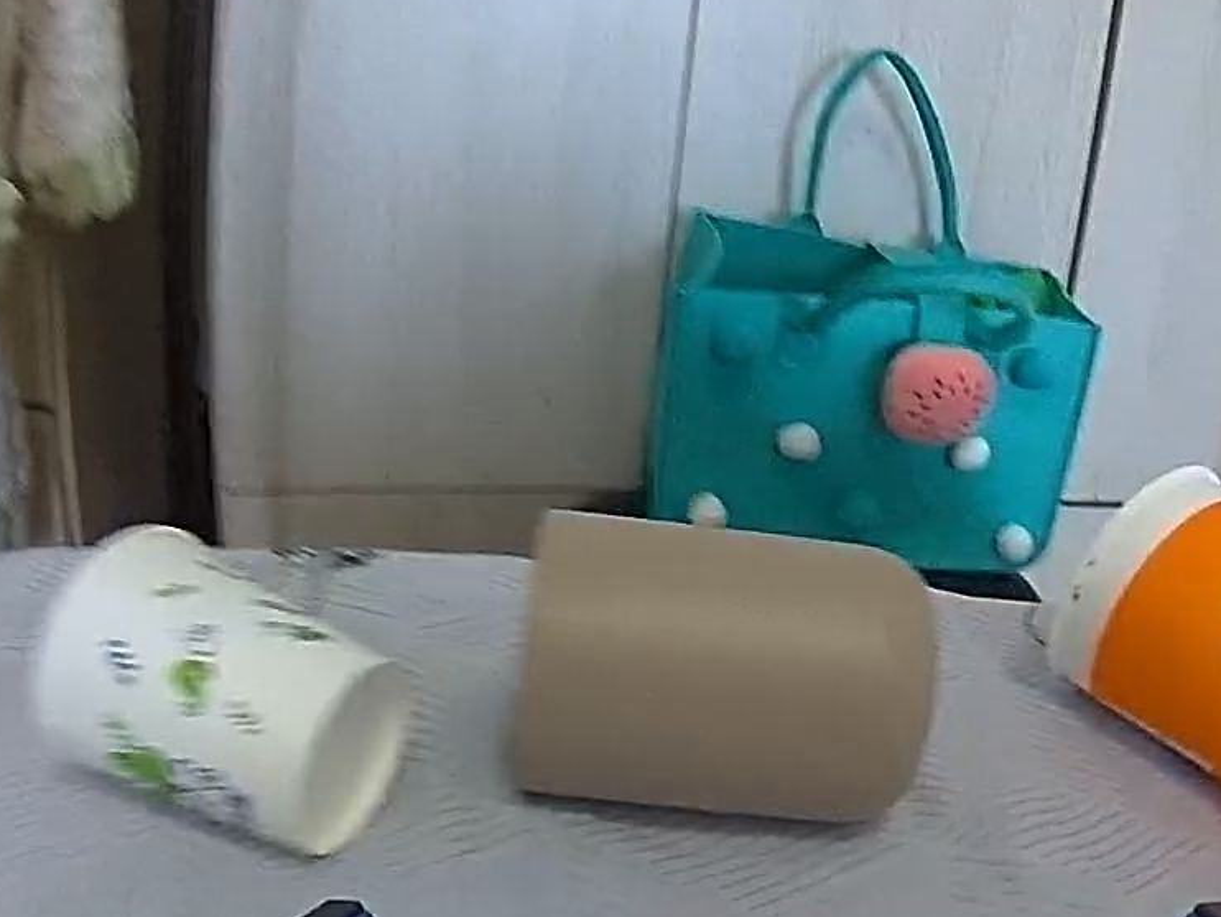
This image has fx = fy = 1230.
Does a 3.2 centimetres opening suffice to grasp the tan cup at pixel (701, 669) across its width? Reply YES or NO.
NO.
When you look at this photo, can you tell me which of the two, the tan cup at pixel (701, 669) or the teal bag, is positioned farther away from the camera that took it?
The teal bag.
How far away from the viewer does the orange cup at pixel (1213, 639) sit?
35.3 centimetres.
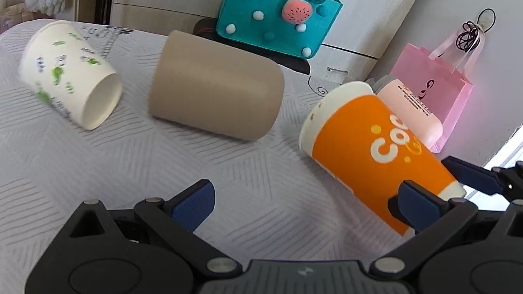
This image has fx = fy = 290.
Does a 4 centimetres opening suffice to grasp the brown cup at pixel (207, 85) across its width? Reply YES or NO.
NO.
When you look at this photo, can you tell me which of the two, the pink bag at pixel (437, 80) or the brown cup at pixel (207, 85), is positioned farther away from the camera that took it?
The pink bag.
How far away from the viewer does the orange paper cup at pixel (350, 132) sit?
21.6 centimetres.
